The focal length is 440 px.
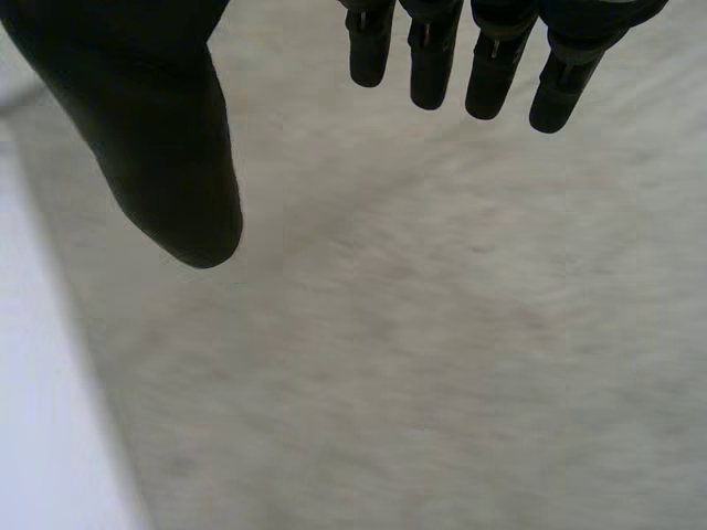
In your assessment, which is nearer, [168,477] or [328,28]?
[168,477]

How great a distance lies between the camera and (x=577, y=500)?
19.57 inches

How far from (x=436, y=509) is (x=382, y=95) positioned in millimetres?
624

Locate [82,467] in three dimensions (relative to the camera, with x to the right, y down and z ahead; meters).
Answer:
(-0.319, 0.247, 0.515)

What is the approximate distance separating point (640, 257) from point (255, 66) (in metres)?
0.70

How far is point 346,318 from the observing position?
1.995 ft

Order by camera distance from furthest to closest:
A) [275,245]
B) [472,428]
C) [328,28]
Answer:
[328,28]
[275,245]
[472,428]

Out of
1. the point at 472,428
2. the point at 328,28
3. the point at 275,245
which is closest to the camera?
the point at 472,428

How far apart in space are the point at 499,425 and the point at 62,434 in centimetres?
52.9

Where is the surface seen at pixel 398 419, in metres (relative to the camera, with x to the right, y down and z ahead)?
(0.062, 0.201, 0.552)

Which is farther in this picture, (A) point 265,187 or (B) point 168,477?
(A) point 265,187

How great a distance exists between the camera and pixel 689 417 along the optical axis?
20.26 inches

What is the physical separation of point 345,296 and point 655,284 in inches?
16.44

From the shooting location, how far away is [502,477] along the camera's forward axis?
20.27 inches

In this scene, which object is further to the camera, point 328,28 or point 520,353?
point 328,28

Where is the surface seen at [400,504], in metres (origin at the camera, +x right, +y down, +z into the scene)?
(0.061, 0.291, 0.517)

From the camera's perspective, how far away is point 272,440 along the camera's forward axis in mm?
561

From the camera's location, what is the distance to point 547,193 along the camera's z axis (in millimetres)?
641

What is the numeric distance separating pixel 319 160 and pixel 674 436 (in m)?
0.60

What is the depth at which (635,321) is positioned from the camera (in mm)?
561

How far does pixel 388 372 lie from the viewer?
0.57 meters

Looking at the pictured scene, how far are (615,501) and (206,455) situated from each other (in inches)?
19.57

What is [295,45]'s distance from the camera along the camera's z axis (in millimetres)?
807
